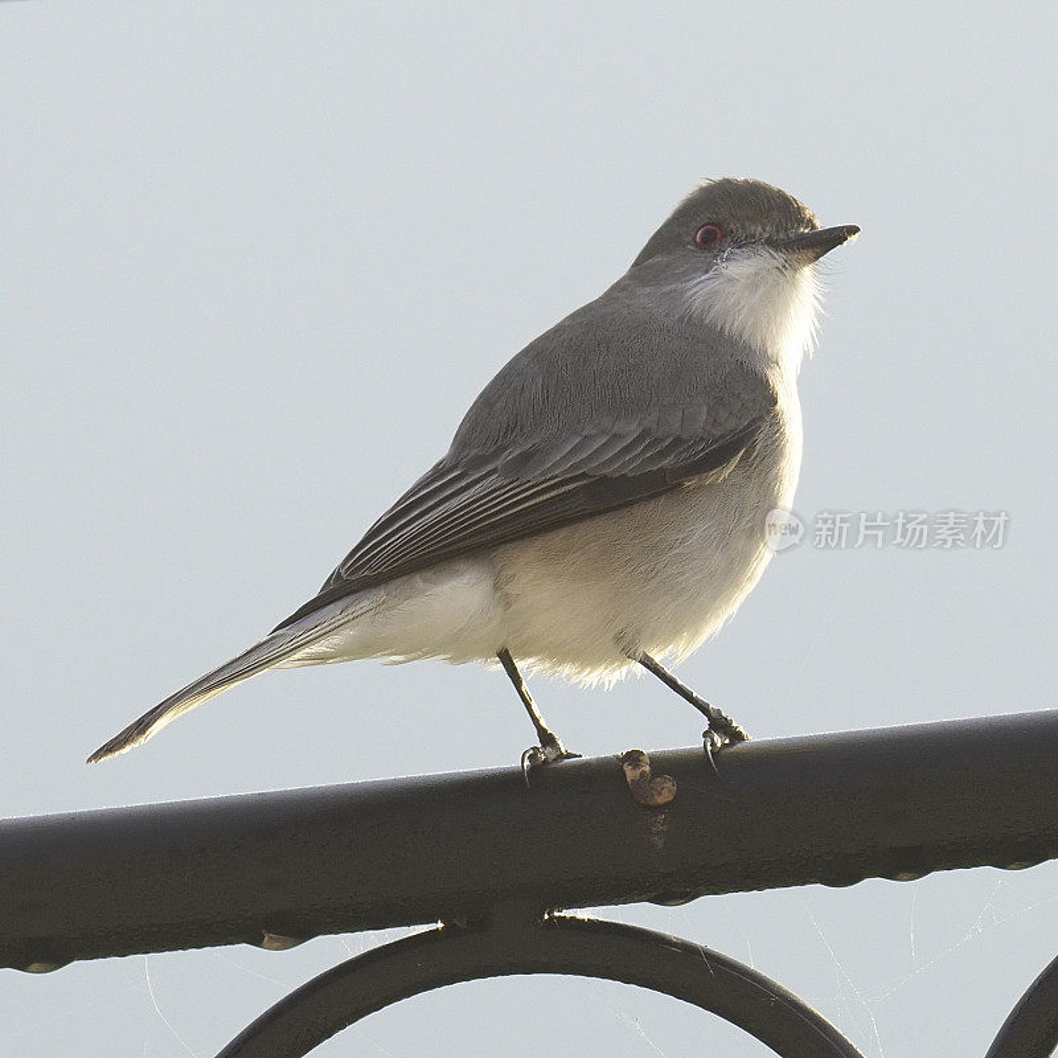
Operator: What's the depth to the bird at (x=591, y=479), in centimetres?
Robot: approx. 41.4 centimetres
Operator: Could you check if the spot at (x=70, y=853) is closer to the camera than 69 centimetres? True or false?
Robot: true
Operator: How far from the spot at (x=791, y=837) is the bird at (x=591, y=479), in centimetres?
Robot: approx. 13.8 centimetres
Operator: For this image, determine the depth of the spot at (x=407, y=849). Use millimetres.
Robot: approx. 289 millimetres
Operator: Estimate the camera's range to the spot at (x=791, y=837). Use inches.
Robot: approx. 11.3 inches
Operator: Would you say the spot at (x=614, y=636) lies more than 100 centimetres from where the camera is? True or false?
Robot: false
